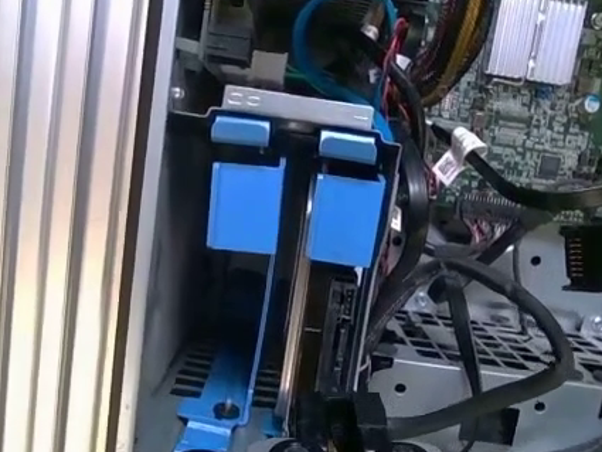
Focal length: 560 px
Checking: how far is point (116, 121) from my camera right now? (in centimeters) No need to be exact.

32 cm.

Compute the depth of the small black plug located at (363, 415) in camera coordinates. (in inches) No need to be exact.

5 in.

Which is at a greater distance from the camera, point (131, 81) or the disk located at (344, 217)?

Point (131, 81).

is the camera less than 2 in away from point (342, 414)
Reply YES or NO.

NO.

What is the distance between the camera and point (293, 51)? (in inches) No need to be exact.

9 in.

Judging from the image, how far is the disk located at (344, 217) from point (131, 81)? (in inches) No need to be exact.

8 in.

